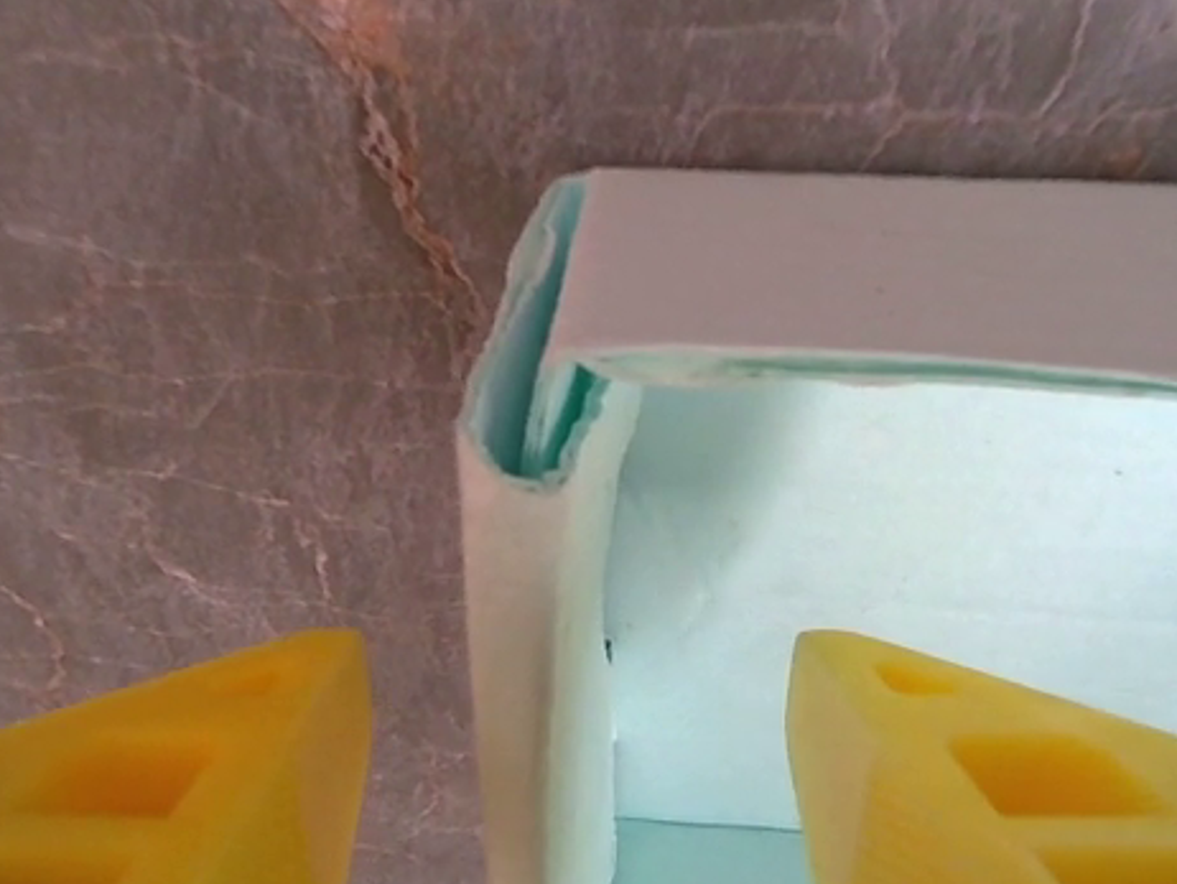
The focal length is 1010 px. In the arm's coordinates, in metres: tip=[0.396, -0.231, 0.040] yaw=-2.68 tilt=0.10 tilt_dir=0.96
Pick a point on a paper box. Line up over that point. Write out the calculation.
Paper box: pixel (1048, 434)
Going straight down, the gripper lands at: (576, 673)
Gap right in the picture ≈ 0.046 m
Gap up in the picture ≈ 0.013 m
Picture right, in the arm's axes = (cos(yaw), sin(yaw)) = (cos(-2.68), sin(-2.68)) = (-0.895, -0.445)
Picture up, in the arm's axes = (-sin(yaw), cos(yaw)) = (0.445, -0.895)
Move = gap right × picture right + gap up × picture up = 0.046 × (-0.895, -0.445) + 0.013 × (0.445, -0.895) = (-0.035, -0.032) m
Goal = tip + move = (0.396, -0.231) + (-0.035, -0.032) = (0.361, -0.263) m
Distance to move = √((-0.035)² + (-0.032)²) = 0.047 m
Already lined up (within 0.02 m)? 0.047 ≥ 0.02, so no
